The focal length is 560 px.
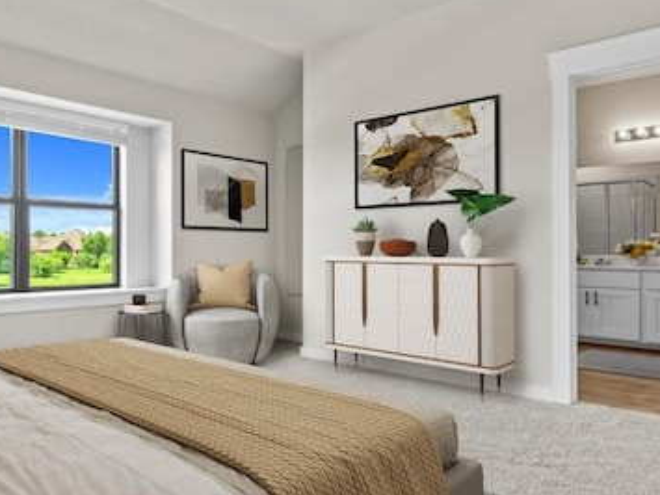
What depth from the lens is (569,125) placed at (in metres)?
3.82

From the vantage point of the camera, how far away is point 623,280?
602cm

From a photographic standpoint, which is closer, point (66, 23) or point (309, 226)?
point (66, 23)

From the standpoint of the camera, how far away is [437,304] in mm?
3956

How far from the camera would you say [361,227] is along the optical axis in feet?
14.7

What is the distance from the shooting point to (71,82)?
4.18 m

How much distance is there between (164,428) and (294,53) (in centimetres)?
430

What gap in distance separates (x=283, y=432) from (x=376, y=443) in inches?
9.1

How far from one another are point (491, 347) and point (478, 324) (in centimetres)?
16

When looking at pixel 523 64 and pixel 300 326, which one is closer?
pixel 523 64

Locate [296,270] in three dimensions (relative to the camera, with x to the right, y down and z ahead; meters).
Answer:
(-0.38, 0.25, 5.98)

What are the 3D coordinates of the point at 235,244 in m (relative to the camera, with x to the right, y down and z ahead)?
(-0.97, -0.03, 5.57)

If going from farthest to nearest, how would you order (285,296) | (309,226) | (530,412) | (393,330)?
(285,296) > (309,226) > (393,330) > (530,412)

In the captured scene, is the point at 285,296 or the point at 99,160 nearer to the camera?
the point at 99,160

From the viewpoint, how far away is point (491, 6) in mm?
4091

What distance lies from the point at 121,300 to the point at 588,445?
346 cm

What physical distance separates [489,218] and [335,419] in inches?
112

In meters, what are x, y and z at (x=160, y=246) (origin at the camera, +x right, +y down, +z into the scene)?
(-1.57, -0.01, 5.03)

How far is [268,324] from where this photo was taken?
4706 mm

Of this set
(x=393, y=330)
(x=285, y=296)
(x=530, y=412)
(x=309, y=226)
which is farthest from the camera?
(x=285, y=296)

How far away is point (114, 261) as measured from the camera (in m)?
4.91

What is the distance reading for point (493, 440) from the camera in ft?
9.92

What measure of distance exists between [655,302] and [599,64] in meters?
3.02
